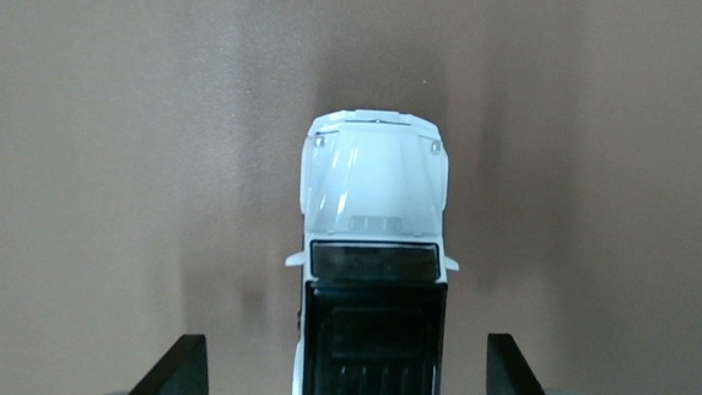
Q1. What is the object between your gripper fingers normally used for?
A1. Playing with

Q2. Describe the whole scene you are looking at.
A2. A toy vehicle with a white hood and a black roof is seen from above on a plain, slightly shiny brownish-grey surface. Its rear is cut off by the bottom edge of the view. Two dark gripper fingers show at the bottom, one on each side of the vehicle.

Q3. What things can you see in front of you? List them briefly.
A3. A white and black toy vehicle, two dark gripper fingers, a plain brownish surface

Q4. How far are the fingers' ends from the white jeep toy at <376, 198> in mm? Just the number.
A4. 56

